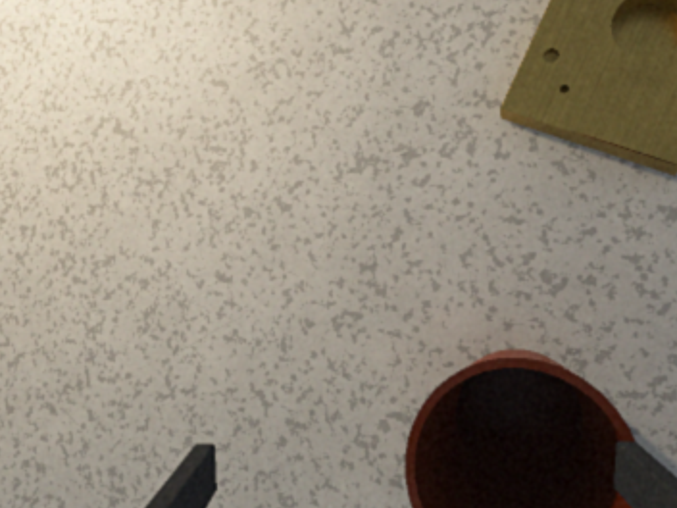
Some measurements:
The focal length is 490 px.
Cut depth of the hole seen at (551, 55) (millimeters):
4
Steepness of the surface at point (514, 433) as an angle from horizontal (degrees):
0
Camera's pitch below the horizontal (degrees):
68
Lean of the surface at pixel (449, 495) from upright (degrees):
0
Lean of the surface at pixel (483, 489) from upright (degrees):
0
